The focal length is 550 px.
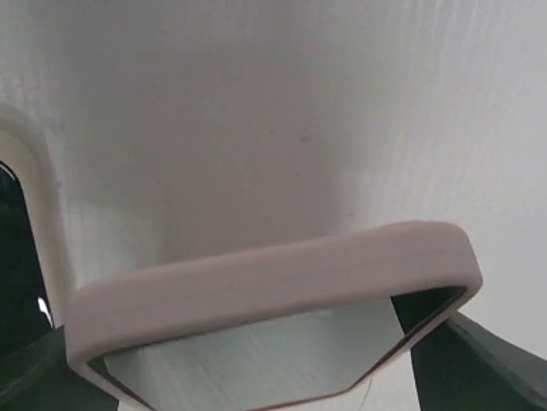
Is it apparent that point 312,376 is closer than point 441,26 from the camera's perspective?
Yes

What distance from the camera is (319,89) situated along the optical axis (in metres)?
0.162

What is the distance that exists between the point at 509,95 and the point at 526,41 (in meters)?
0.017

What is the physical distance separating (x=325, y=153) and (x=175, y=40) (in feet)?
0.185

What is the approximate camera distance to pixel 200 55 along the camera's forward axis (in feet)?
0.493

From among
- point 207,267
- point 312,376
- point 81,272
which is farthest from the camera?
point 81,272

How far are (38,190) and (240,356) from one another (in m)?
0.086

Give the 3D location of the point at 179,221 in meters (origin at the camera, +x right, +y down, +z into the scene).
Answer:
(-0.030, 0.005, 0.176)

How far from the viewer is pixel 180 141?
16.2 centimetres

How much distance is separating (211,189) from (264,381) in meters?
0.067

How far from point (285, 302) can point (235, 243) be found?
0.353 ft

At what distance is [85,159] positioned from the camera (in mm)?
158

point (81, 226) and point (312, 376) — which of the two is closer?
point (312, 376)

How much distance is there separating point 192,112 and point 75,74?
32 millimetres

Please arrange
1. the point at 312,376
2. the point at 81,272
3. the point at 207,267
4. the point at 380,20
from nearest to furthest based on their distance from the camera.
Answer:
the point at 207,267 → the point at 312,376 → the point at 380,20 → the point at 81,272

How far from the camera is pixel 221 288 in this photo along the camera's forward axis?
0.258 ft

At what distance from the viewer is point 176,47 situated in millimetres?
148

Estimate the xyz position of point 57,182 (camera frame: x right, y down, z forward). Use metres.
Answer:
(-0.063, -0.007, 0.160)

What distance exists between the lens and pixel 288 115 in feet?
0.540

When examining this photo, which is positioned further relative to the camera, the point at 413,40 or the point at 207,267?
the point at 413,40

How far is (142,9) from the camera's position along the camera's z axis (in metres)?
0.141

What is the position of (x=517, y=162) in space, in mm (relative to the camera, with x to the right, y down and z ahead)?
(84, -15, 191)

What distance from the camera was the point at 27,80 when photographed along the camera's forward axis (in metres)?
0.144
